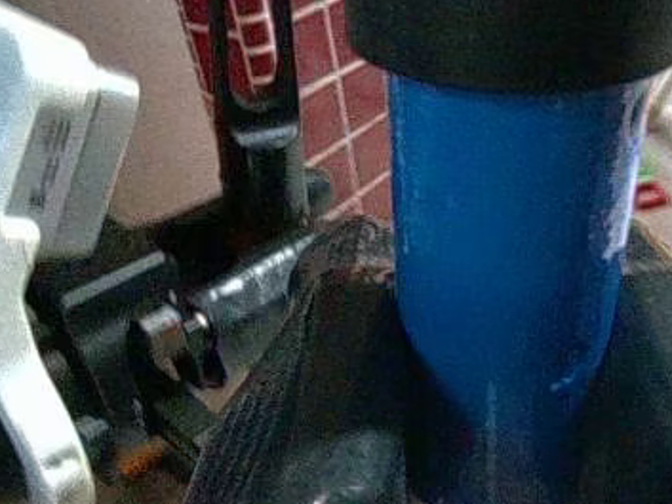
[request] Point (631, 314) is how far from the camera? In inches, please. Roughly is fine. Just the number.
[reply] 3
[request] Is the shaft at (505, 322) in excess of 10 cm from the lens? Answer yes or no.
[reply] No.
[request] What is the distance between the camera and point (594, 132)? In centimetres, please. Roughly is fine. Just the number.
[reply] 6
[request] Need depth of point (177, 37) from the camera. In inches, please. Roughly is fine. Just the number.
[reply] 20
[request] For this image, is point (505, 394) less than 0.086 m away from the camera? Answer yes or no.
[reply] Yes.
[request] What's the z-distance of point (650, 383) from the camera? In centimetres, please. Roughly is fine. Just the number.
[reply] 6
